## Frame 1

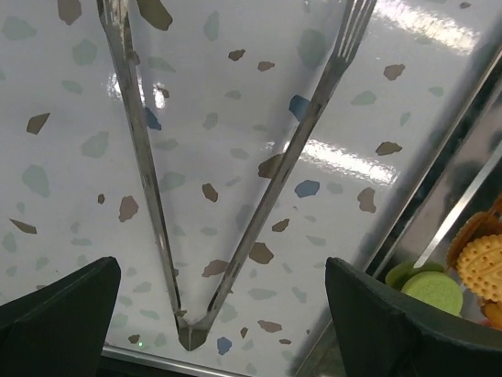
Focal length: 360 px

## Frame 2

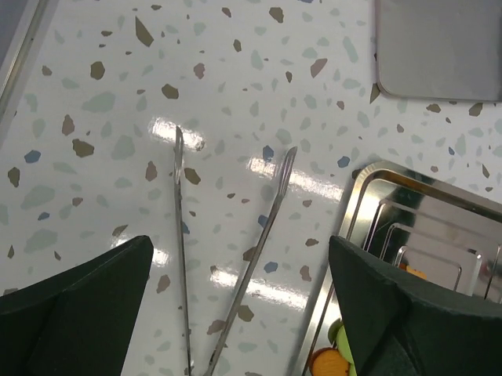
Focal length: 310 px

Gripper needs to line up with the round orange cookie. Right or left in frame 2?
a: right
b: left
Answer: a
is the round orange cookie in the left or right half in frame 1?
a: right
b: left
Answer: a
